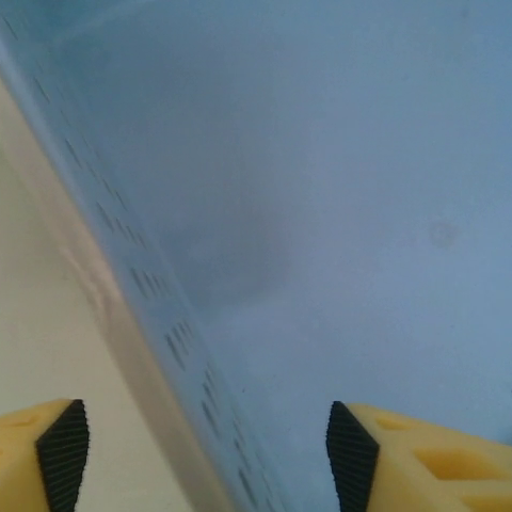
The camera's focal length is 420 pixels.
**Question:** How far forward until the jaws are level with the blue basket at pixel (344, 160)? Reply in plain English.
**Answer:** Looking down the gripper's axis, the fingertips are behind the blue basket at pixel (344, 160) by 3.6 inches.

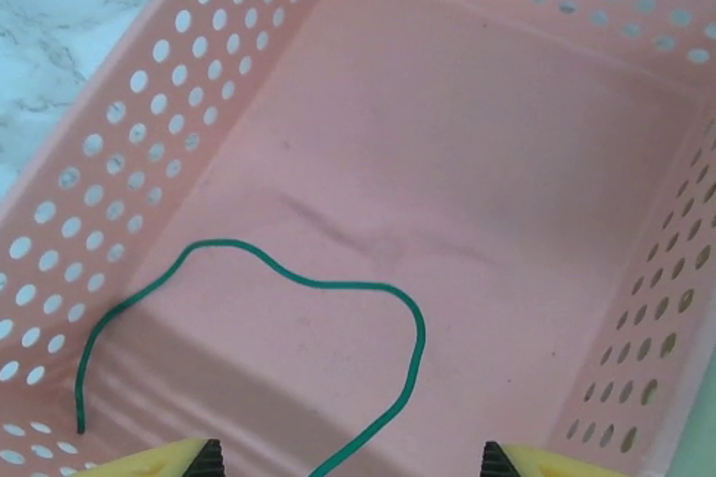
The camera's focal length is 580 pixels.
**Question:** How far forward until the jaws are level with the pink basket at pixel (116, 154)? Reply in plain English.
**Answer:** Looking down the gripper's axis, the fingertips are behind the pink basket at pixel (116, 154) by 5.8 inches.

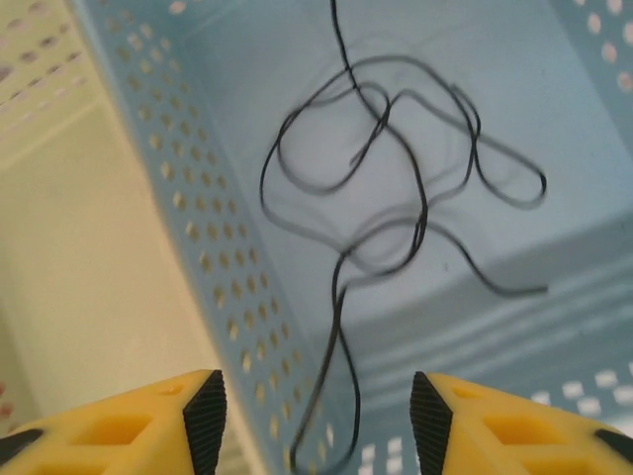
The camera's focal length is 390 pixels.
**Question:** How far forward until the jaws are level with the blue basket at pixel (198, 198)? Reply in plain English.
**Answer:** Looking down the gripper's axis, the fingertips are behind the blue basket at pixel (198, 198) by 4.2 inches.

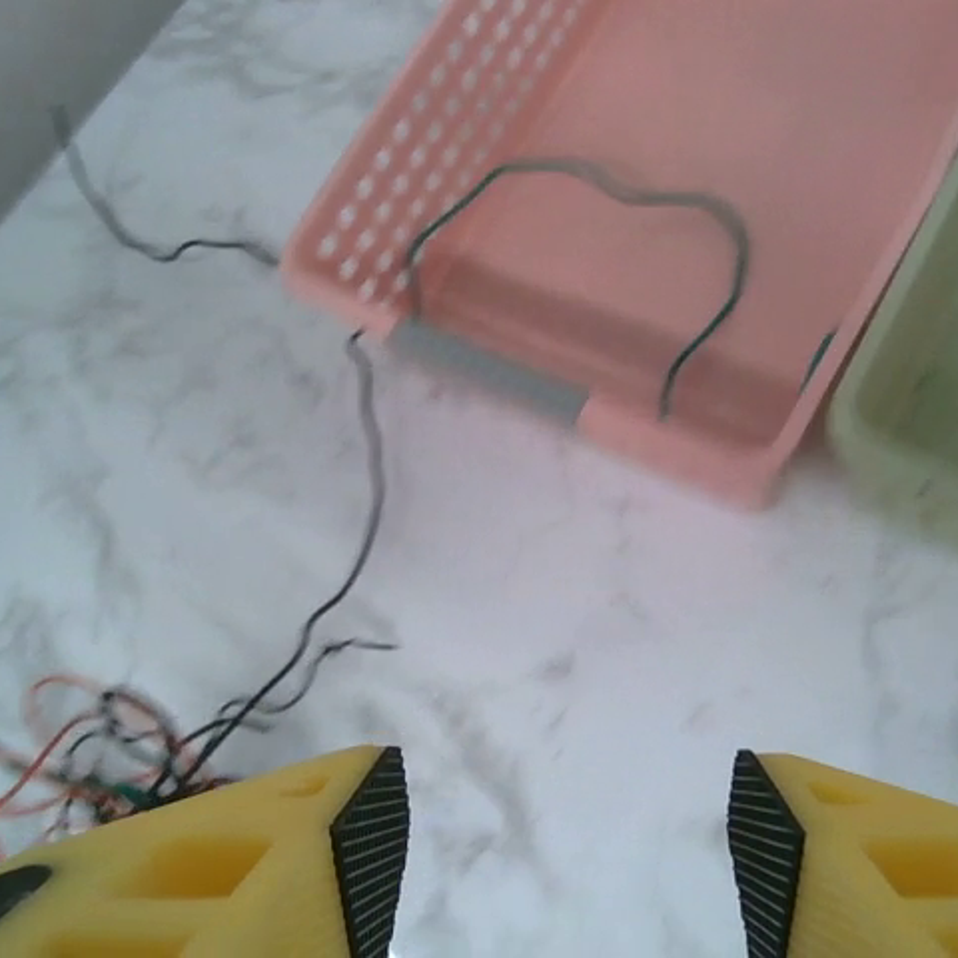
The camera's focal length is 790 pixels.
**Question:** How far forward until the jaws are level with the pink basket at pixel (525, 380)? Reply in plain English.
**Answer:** Looking down the gripper's axis, the fingertips are behind the pink basket at pixel (525, 380) by 7.1 inches.

